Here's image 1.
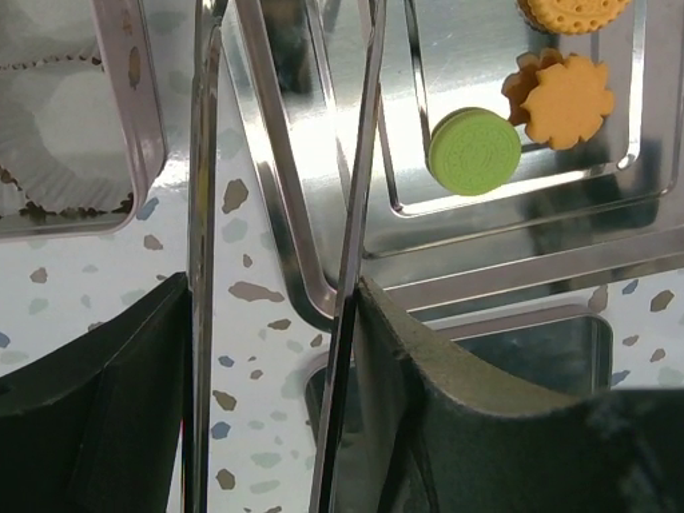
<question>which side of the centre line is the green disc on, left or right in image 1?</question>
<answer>right</answer>
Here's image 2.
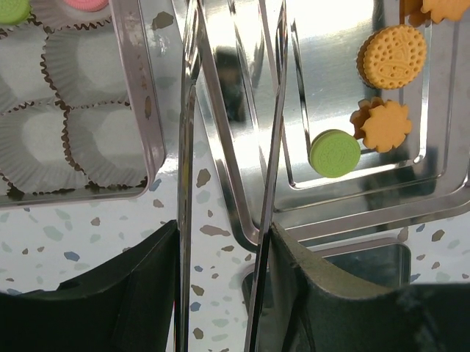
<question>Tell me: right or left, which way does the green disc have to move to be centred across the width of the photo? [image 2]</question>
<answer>left</answer>
